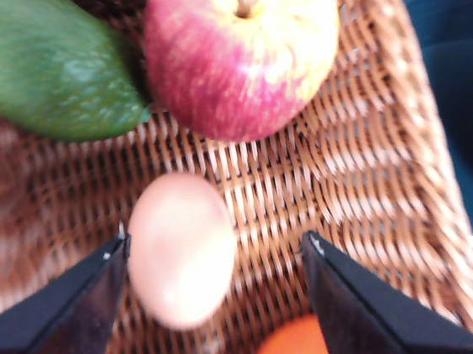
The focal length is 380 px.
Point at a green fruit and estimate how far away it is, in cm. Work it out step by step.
Pixel: (34, 52)
Edge pixels: (11, 120), (69, 0)
Apparent size = sqrt((69 - 11)^2 + (120 - 0)^2) = 133 px
Physical size ≈ 4.7 cm
Depth = focal length * physical size / apparent size = 380 * 4.7 / 133 = 13.4 cm
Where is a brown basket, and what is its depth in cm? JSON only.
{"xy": [377, 144], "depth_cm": 15.7}
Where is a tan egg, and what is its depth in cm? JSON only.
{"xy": [181, 248], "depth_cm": 14.1}
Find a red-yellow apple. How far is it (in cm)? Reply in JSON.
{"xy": [242, 39], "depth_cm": 11.6}
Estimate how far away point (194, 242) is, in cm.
14.2
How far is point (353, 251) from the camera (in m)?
0.18
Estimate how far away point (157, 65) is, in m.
0.13
